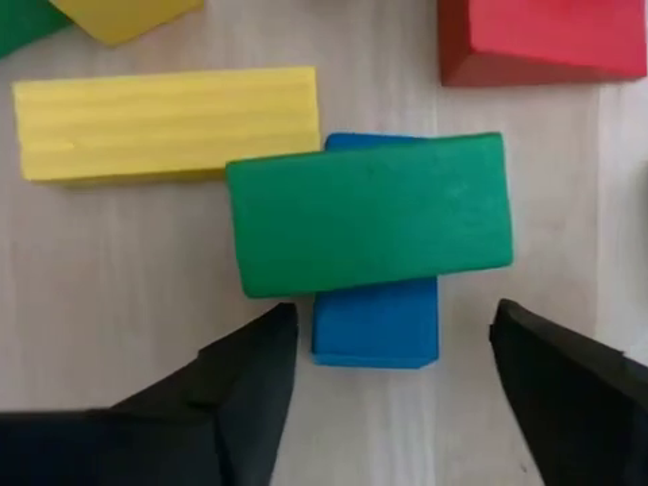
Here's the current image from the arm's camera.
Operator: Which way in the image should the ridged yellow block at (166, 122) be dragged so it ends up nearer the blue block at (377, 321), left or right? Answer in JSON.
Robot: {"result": "right"}
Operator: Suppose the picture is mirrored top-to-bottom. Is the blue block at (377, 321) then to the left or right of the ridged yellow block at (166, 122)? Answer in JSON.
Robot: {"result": "right"}
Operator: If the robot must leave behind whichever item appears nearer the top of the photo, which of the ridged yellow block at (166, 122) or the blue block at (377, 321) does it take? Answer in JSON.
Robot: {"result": "the blue block"}
